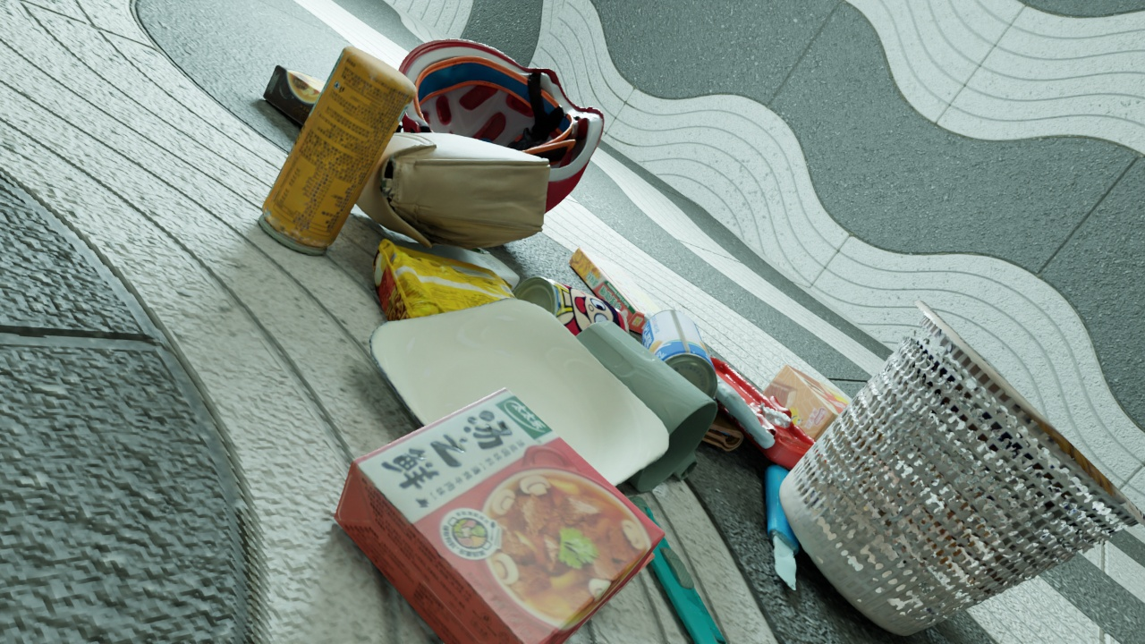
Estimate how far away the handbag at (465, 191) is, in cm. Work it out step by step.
Endpoints: (360, 193), (546, 211)
True size: about 15.9 cm
Apparent size = sqrt((546 - 360)^2 + (211 - 193)^2) = 187 px
Focal length: about 820 px
Depth = focal length * true size / apparent size = 820 * 15.9 / 187 = 69.7 cm
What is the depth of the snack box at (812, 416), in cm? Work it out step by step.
Endpoints: (842, 392), (778, 464)
True size: about 10.5 cm
Apparent size = sqrt((842 - 778)^2 + (464 - 392)^2) = 96 px
Depth = focal length * true size / apparent size = 820 * 10.5 / 96 = 89.7 cm
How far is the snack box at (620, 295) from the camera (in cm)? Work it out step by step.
Endpoints: (574, 251), (645, 322)
True size: about 12.4 cm
Apparent size = sqrt((645 - 574)^2 + (322 - 251)^2) = 100 px
Depth = focal length * true size / apparent size = 820 * 12.4 / 100 = 101.7 cm
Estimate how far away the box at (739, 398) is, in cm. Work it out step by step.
Endpoints: (647, 316), (802, 456)
True size: about 21.1 cm
Apparent size = sqrt((802 - 647)^2 + (456 - 316)^2) = 209 px
Depth = focal length * true size / apparent size = 820 * 21.1 / 209 = 82.8 cm
